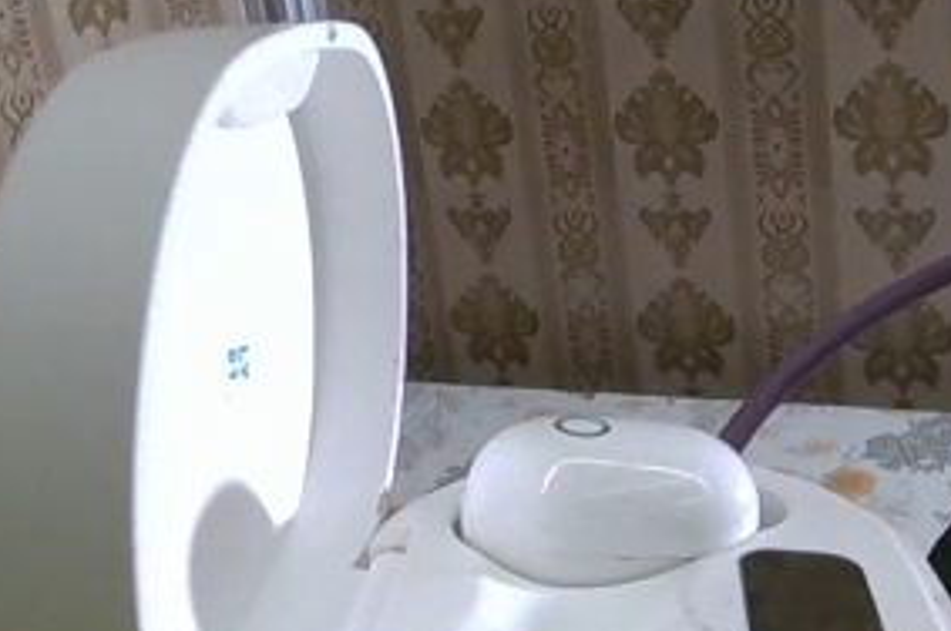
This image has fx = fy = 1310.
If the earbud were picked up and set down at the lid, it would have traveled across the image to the left.
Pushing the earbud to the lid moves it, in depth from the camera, closer
